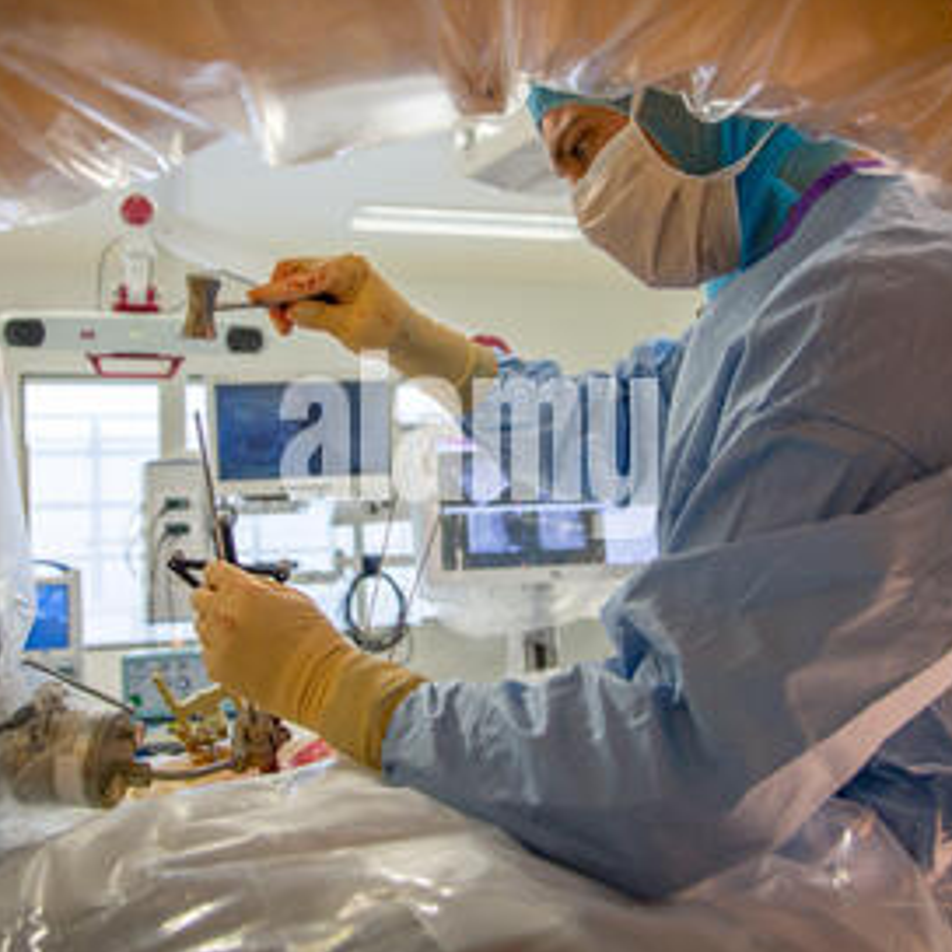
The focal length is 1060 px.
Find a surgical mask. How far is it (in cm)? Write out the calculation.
Location: (663, 211)
Edges: (579, 180), (740, 243)
Size in pixels = √((740 - 579)² + (243 - 180)²) = 173 px
Real size ≈ 13.9 cm
Distance = focal length × real size / size in pixels = 1060 × 13.9 / 173 = 85.2 cm
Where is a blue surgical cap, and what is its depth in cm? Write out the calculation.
Location: (712, 152)
Edges: (533, 89), (796, 194)
Size in pixels = √((796 - 533)² + (194 - 89)²) = 283 px
Real size ≈ 22.2 cm
Distance = focal length × real size / size in pixels = 1060 × 22.2 / 283 = 83.2 cm
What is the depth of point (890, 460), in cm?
62.6
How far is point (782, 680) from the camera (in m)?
0.592
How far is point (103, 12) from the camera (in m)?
0.516
